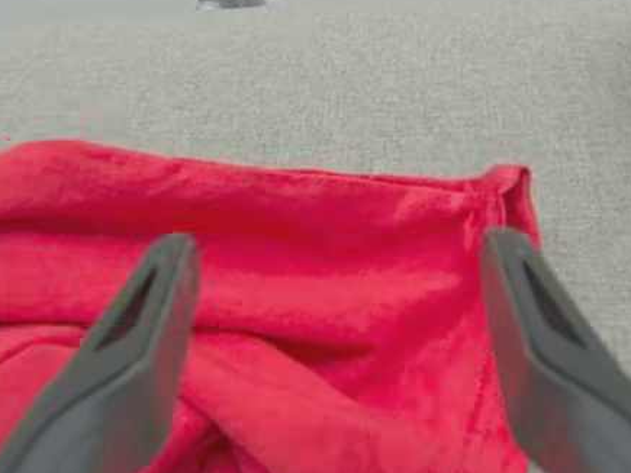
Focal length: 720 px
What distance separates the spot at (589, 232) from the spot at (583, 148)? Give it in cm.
Looks like 5 cm.
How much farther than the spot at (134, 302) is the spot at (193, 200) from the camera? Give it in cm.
Just about 10 cm.
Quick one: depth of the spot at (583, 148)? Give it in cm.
It's about 27 cm away.
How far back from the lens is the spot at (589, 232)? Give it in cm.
Roughly 24 cm.
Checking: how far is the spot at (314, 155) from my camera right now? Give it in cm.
Estimated at 29 cm.
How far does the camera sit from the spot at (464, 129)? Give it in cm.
29 cm from the camera.
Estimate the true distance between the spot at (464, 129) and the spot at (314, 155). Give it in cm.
Looks like 6 cm.
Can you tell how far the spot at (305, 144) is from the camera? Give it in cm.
The camera is 29 cm from the spot at (305, 144).
